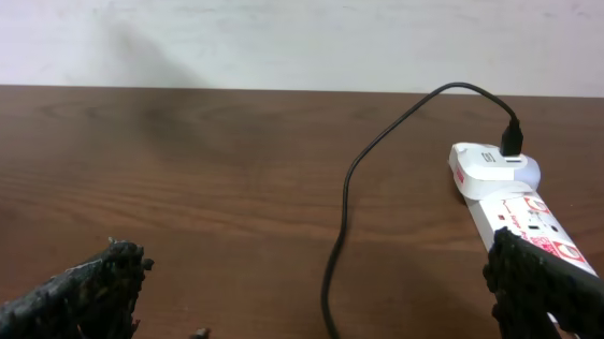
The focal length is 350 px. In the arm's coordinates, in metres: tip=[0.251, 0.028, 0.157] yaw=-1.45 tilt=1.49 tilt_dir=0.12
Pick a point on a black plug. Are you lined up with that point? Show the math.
Black plug: at (513, 136)
Spot straight below the gripper: below the image
Offset right in the image ≈ 0.191 m
Offset up in the image ≈ 0.223 m
Image right, in the arm's axes = (cos(yaw), sin(yaw)) = (cos(-1.45), sin(-1.45)) = (0.121, -0.993)
Image up, in the arm's axes = (-sin(yaw), cos(yaw)) = (0.993, 0.121)
Move = offset right × image right + offset up × image up = 0.191 × (0.121, -0.993) + 0.223 × (0.993, 0.121) = (0.245, -0.163) m
Goal = tip + move = (0.251, 0.028) + (0.245, -0.163) = (0.496, -0.135) m
Distance to move = √(0.245² + (-0.163)²) = 0.294 m
Lined up (within 0.02 m)? 0.294 ≥ 0.02, so no
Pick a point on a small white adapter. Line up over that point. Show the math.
Small white adapter: at (495, 178)
Spot straight below the gripper: below the image
Offset right in the image ≈ 0.169 m
Offset up in the image ≈ 0.197 m
Image right, in the arm's axes = (cos(yaw), sin(yaw)) = (cos(-1.45), sin(-1.45)) = (0.121, -0.993)
Image up, in the arm's axes = (-sin(yaw), cos(yaw)) = (0.993, 0.121)
Move = offset right × image right + offset up × image up = 0.169 × (0.121, -0.993) + 0.197 × (0.993, 0.121) = (0.216, -0.144) m
Goal = tip + move = (0.251, 0.028) + (0.216, -0.144) = (0.467, -0.116) m
Distance to move = √(0.216² + (-0.144)²) = 0.260 m
Already lined up (within 0.02 m)? 0.260 ≥ 0.02, so no
